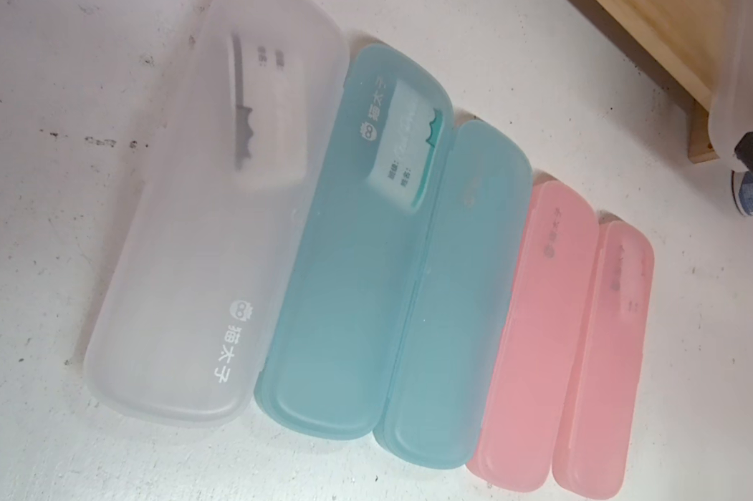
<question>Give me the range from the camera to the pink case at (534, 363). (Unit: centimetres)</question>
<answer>36.4 cm</answer>
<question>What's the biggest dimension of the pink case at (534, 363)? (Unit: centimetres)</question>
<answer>22.3 cm</answer>
